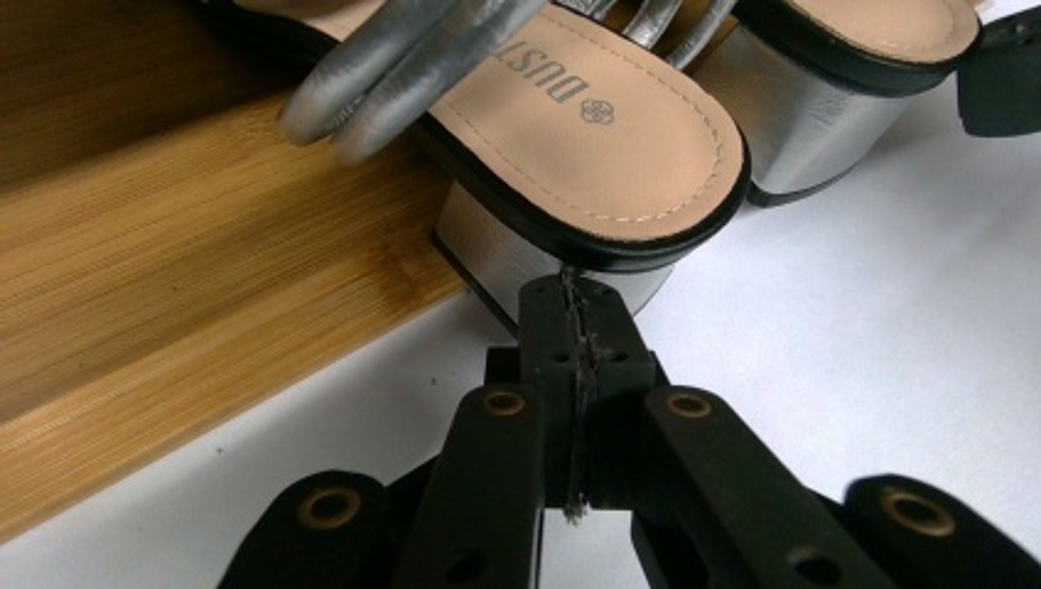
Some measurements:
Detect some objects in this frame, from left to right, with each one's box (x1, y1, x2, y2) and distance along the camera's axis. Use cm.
bamboo wooden board: [0, 0, 462, 542], 13.1 cm
silver heeled sandal: [209, 0, 751, 324], 9.8 cm

